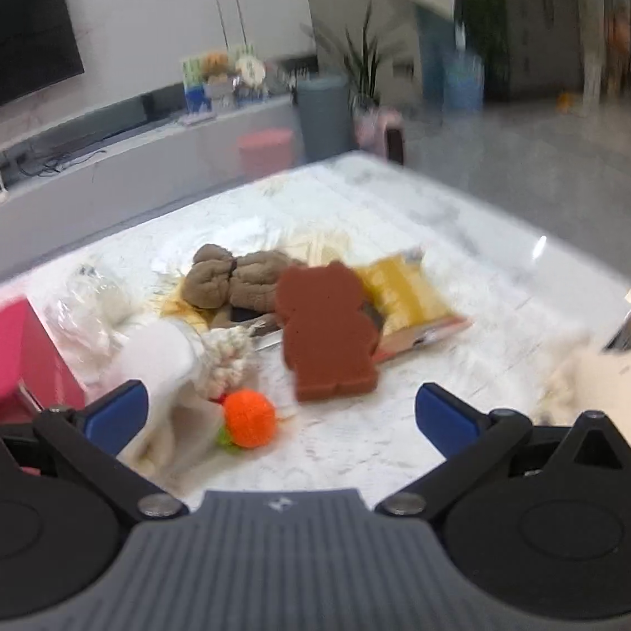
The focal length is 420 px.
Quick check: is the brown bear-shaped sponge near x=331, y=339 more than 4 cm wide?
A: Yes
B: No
A
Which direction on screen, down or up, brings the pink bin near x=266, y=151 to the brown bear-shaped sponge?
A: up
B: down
B
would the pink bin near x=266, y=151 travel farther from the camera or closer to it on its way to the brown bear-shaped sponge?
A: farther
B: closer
B
